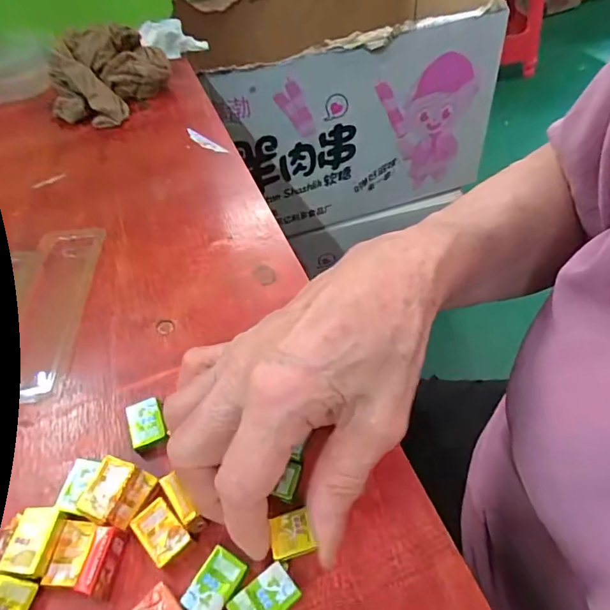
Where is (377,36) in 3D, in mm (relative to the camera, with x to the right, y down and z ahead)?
(100, -370, 659)

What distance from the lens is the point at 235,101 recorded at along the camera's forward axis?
2.179 ft

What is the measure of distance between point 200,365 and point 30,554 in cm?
10.1

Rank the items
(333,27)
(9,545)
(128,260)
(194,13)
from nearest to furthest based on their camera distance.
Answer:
1. (9,545)
2. (128,260)
3. (194,13)
4. (333,27)

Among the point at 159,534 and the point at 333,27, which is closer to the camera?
the point at 159,534

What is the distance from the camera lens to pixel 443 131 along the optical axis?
32.45 inches

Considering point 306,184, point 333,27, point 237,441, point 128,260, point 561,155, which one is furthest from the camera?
point 333,27

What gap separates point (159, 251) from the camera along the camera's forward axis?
13.16 inches

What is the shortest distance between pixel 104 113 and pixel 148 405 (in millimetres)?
321

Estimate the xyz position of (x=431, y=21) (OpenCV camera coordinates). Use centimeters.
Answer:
(17.8, -39.8, 67.1)

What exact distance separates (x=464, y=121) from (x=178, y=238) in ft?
2.19

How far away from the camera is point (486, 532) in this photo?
303 millimetres

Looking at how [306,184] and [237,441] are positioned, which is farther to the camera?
[306,184]

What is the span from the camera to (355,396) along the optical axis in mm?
179

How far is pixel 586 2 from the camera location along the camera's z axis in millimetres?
2205

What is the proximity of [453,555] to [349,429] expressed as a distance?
0.07 m

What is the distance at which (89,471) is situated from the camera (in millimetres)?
226

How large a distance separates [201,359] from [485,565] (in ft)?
0.72

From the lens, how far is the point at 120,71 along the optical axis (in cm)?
46.0

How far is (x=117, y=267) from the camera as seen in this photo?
0.32 m

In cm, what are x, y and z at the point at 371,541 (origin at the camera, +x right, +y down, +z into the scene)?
(2.8, 10.2, 20.6)

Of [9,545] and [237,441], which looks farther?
[9,545]

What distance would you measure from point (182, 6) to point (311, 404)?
923 mm
